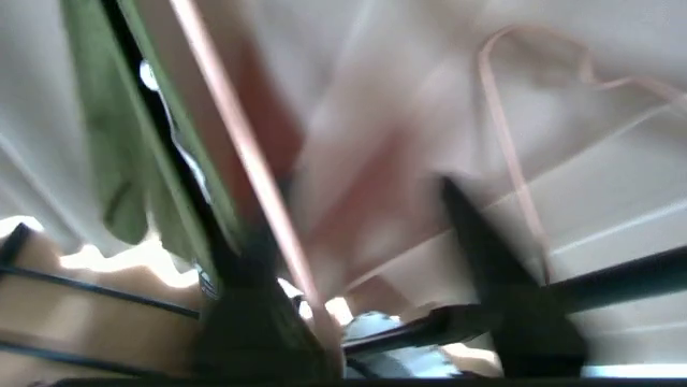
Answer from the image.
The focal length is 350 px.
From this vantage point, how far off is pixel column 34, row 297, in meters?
0.805 m

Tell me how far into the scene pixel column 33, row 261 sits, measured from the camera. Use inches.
32.6 in

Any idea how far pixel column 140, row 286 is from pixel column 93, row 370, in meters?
0.201 m

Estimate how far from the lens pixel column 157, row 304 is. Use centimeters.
88.4 cm

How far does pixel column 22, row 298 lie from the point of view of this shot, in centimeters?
79.9 cm

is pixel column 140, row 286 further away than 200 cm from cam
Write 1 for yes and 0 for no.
0

